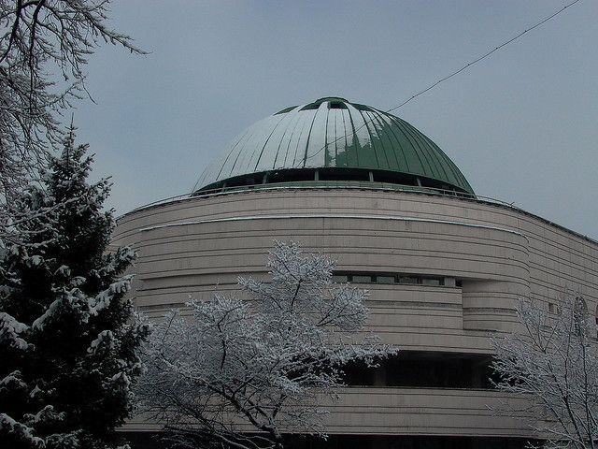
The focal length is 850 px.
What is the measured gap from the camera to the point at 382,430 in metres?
33.3

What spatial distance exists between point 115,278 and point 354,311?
273 inches

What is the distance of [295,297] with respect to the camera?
23.8 meters

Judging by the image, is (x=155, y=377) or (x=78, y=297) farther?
(x=155, y=377)

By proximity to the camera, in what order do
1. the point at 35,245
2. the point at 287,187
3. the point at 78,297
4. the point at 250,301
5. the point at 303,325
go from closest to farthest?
the point at 35,245 → the point at 78,297 → the point at 303,325 → the point at 250,301 → the point at 287,187

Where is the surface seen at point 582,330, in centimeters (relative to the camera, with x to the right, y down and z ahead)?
(878, 329, 2642)

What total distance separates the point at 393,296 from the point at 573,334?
29.5 feet

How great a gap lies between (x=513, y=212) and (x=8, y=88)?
3183 cm

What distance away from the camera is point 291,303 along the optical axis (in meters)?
23.8

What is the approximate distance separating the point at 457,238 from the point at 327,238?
18.6 ft

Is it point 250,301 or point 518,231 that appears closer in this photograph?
point 250,301

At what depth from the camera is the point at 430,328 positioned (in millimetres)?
34375

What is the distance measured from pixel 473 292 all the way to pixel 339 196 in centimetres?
707

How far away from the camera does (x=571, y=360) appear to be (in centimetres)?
2588

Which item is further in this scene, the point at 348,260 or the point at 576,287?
the point at 576,287

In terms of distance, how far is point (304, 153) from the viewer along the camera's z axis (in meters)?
42.9

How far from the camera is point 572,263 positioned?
1689 inches

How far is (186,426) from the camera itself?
28.0m

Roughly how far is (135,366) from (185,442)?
5161 millimetres

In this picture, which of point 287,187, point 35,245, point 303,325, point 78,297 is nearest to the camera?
point 35,245

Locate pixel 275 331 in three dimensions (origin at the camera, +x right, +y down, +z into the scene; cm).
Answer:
(-64, 288, 2292)

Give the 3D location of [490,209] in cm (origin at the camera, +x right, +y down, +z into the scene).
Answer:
(876, -71, 3909)

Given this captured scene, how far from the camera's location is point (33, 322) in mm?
18406
